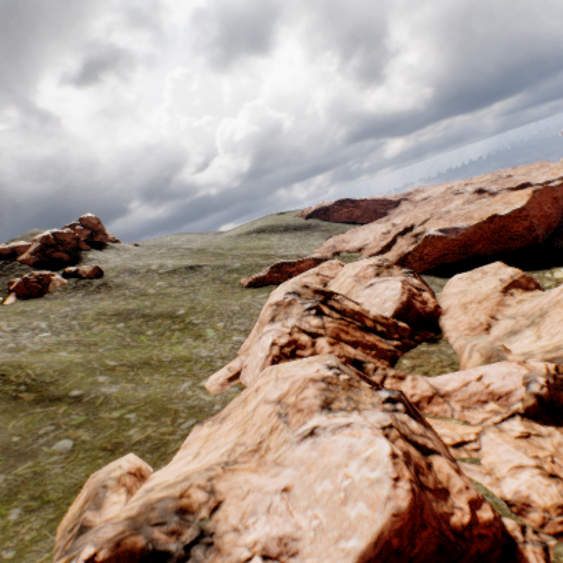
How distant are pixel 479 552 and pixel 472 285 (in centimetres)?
3721

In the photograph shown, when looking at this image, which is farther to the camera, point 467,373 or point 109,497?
point 467,373

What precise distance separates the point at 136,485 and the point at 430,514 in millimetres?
15005

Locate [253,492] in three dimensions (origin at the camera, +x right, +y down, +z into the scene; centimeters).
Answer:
(-127, 959, 2076)

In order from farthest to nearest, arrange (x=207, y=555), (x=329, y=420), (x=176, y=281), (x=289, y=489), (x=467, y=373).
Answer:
(x=176, y=281) → (x=467, y=373) → (x=329, y=420) → (x=289, y=489) → (x=207, y=555)

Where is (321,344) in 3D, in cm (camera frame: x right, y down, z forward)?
(321, 506, 3591)

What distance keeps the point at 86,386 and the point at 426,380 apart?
26.9 m

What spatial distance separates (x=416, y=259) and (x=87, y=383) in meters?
48.3

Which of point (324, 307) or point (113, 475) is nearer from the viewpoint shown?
point (113, 475)

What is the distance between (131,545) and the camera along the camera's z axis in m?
18.2

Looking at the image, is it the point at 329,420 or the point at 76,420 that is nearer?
the point at 329,420

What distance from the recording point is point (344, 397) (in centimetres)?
2371

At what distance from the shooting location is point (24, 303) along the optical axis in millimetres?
60672

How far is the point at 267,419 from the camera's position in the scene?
81.4 feet

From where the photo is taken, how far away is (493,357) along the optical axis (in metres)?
34.3

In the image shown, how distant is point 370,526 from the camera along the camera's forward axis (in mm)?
16518

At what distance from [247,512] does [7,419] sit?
21355mm

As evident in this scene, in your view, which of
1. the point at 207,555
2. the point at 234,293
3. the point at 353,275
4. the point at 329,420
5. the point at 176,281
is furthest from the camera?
the point at 176,281

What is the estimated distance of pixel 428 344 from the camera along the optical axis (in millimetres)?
42186

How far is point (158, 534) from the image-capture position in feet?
63.4

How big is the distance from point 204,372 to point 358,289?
2129 centimetres

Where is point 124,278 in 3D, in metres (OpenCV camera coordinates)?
(-24.82, -0.50, 69.53)

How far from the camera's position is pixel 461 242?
217 feet
